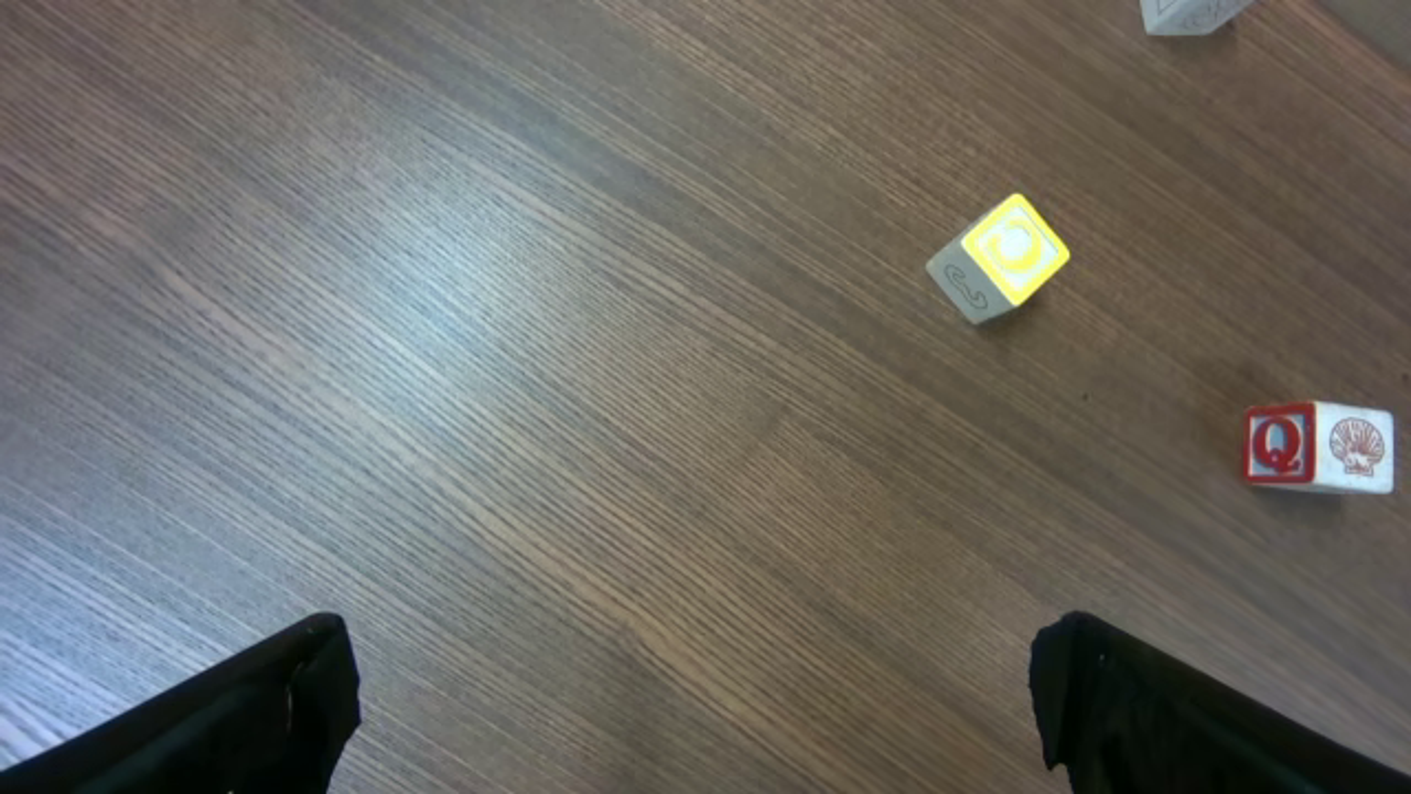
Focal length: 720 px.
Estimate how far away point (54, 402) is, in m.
0.233
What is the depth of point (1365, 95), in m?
0.305
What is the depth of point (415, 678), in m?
0.235
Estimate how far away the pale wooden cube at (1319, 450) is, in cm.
25.4
